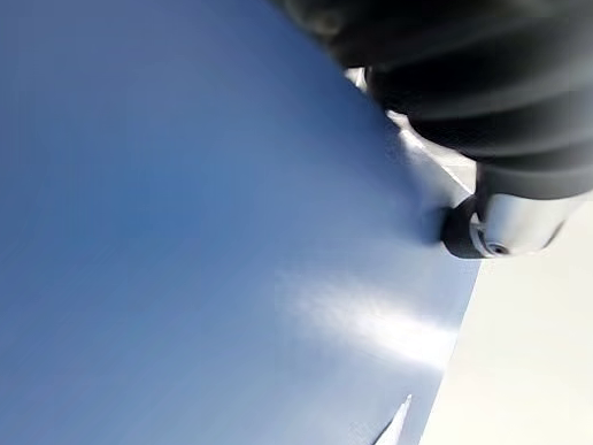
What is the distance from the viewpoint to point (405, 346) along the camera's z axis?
5.03 inches

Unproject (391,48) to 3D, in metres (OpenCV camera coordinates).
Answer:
(0.017, -0.032, 0.070)

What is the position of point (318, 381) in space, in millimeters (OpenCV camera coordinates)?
(6, 41, 92)

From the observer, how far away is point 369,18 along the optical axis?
66 millimetres

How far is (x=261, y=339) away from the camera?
0.072 m

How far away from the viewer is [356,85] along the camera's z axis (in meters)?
0.085

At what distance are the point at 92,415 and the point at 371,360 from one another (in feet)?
0.276

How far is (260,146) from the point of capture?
0.211 ft

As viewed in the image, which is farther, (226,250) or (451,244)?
(451,244)

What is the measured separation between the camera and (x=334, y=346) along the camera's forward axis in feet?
0.310

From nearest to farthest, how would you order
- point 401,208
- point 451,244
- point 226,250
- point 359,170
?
point 226,250, point 359,170, point 401,208, point 451,244

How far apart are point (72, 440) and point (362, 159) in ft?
0.251

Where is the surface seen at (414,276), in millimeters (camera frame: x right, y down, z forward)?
(40, 19, 124)

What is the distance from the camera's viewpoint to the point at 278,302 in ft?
0.243

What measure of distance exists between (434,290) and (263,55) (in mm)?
110

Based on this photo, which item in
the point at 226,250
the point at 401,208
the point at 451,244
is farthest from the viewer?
the point at 451,244

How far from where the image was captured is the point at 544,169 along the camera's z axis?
8.1 cm

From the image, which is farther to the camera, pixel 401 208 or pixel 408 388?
pixel 408 388

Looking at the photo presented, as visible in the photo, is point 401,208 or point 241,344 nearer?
point 241,344

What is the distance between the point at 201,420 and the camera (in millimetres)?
63
